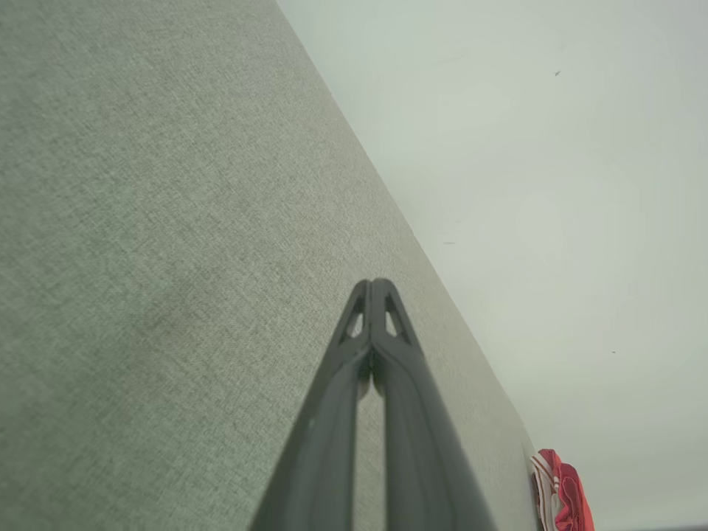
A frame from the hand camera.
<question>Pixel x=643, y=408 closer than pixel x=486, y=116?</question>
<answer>no</answer>
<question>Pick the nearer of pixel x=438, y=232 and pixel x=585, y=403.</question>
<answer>pixel x=438, y=232</answer>
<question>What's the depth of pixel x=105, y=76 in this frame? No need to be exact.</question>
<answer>around 172 millimetres</answer>
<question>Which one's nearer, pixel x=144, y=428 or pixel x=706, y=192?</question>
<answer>pixel x=144, y=428</answer>
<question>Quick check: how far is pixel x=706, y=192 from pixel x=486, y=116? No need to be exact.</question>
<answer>around 349 millimetres</answer>
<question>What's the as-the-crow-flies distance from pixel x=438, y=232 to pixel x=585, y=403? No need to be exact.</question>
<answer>around 522 millimetres</answer>
